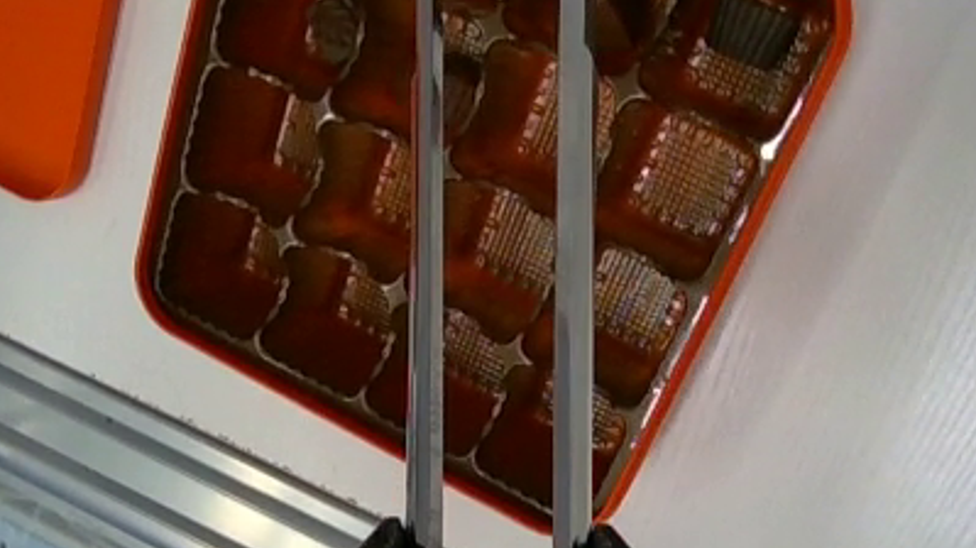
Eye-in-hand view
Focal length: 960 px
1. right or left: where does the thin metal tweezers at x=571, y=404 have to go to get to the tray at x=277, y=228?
left
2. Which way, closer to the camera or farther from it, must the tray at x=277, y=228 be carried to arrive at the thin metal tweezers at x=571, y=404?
closer
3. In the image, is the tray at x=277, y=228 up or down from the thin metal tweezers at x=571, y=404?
up
